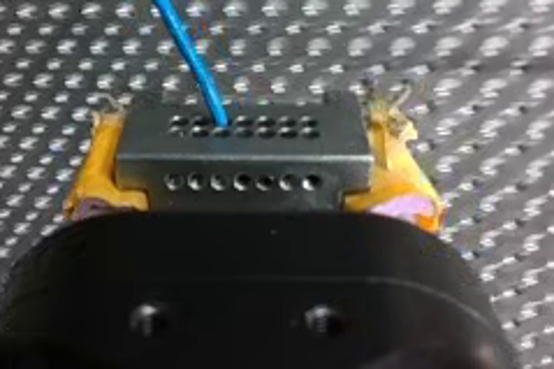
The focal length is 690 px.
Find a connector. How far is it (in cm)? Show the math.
Position in the image: (239, 138)
Edge pixels: (114, 164), (369, 148)
Size in pixels = sqrt((369 - 114)^2 + (164 - 148)^2) = 256 px
True size: about 4.4 cm
Depth = focal length * true size / size in pixels = 690 * 4.4 / 256 = 11.9 cm
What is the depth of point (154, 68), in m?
0.37
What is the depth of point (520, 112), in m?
0.32
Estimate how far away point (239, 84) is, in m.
0.36
